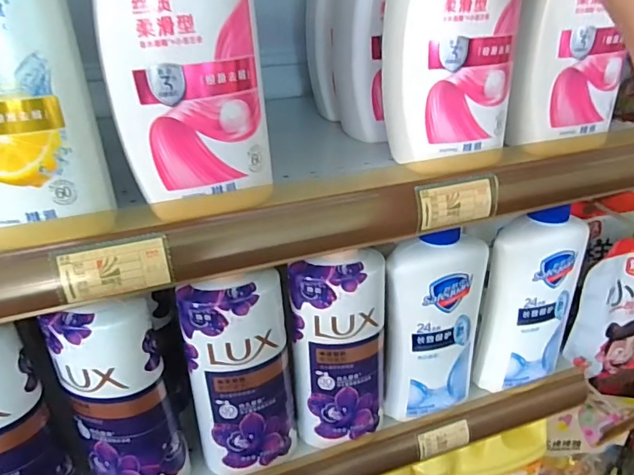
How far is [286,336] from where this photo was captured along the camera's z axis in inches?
16.45

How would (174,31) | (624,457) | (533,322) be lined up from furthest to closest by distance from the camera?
1. (624,457)
2. (533,322)
3. (174,31)

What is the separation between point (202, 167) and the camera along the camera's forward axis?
0.914 feet

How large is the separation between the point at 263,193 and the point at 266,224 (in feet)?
0.071

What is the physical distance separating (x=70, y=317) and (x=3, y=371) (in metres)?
0.062

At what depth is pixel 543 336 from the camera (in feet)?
1.603

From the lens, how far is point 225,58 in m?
0.261

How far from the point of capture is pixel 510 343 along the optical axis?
489mm

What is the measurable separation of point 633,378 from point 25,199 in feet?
3.226

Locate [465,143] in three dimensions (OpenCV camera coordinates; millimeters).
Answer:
(107, -68, 340)

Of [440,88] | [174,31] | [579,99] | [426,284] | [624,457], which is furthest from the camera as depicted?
[624,457]

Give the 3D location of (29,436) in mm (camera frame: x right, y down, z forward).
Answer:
(-225, 156, 368)

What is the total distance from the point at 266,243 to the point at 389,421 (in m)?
0.281

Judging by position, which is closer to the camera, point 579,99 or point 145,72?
point 145,72

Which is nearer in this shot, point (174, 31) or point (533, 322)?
point (174, 31)

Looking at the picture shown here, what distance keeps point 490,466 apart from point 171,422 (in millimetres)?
442

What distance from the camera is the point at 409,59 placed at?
313 mm

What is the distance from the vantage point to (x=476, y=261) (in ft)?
1.409

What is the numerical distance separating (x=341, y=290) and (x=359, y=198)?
85 millimetres

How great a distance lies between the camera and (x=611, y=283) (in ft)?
1.852

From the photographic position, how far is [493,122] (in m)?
0.341

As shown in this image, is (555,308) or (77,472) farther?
(555,308)

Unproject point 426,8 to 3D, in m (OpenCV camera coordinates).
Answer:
(0.069, -0.144, 0.297)
